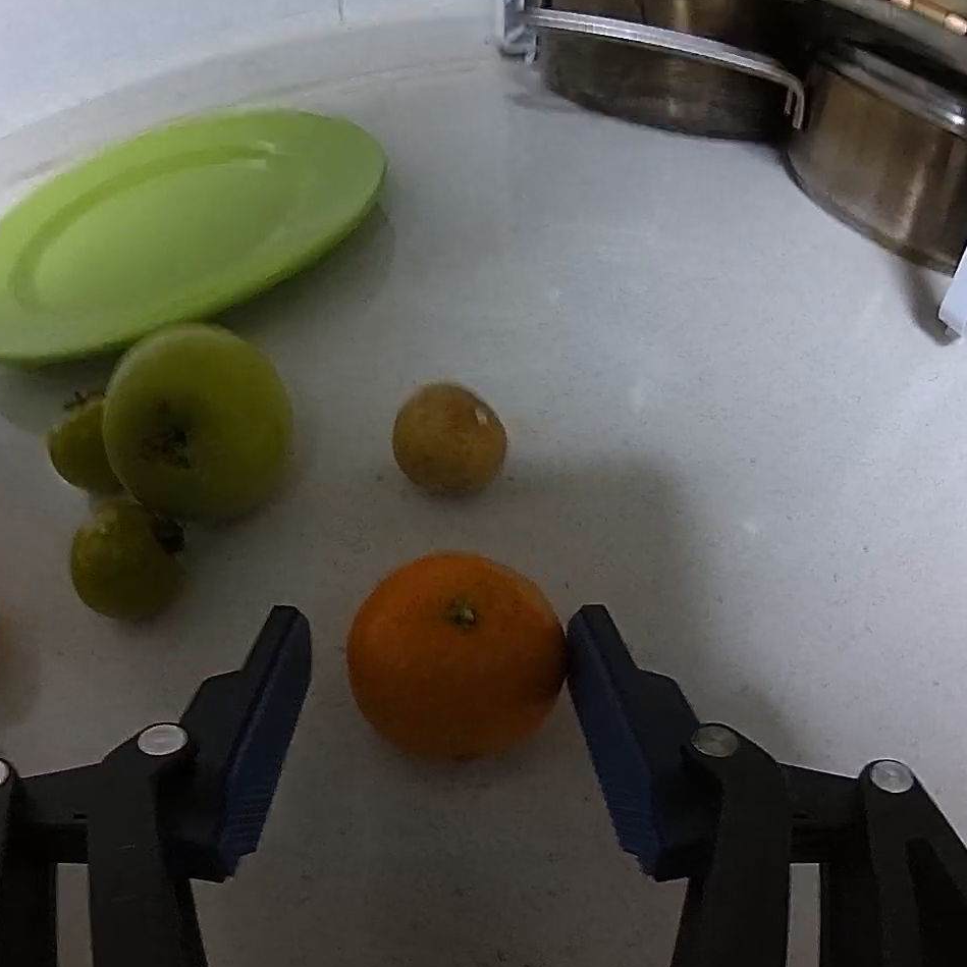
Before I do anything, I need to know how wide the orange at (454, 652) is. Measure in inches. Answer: 1.6 in
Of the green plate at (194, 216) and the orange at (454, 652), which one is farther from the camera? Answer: the green plate
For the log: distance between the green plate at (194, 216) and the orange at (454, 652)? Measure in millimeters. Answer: 252 mm
